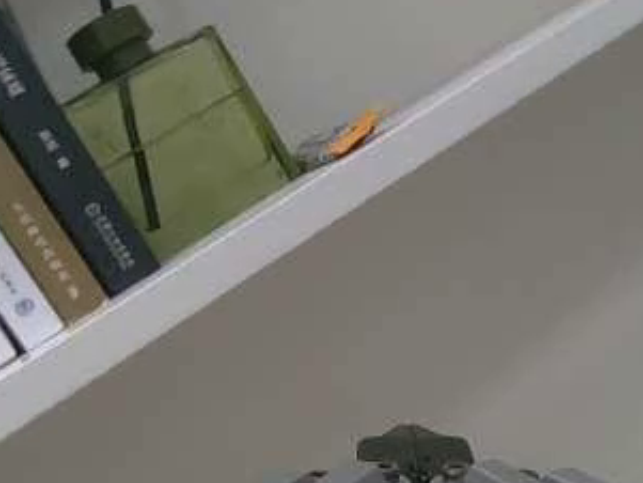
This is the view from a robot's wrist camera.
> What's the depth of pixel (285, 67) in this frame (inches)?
22.6
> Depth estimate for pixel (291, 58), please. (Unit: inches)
22.7
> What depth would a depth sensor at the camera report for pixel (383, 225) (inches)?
23.2
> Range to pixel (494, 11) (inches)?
24.7
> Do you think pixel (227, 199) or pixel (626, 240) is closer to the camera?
pixel (227, 199)
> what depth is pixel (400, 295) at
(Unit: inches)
23.3
